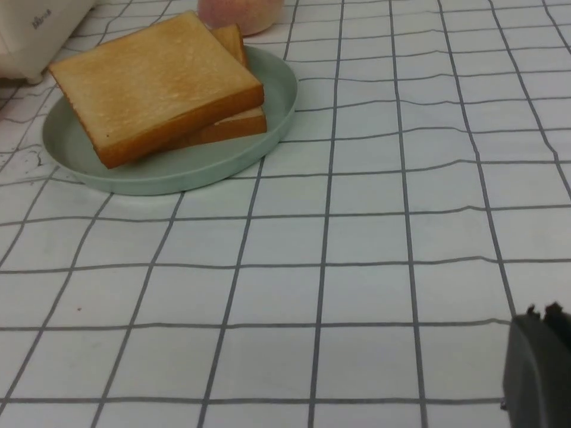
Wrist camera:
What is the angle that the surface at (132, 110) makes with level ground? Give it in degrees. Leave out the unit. 10
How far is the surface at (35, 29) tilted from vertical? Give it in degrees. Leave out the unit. 3
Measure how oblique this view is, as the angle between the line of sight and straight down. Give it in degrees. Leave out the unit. 48
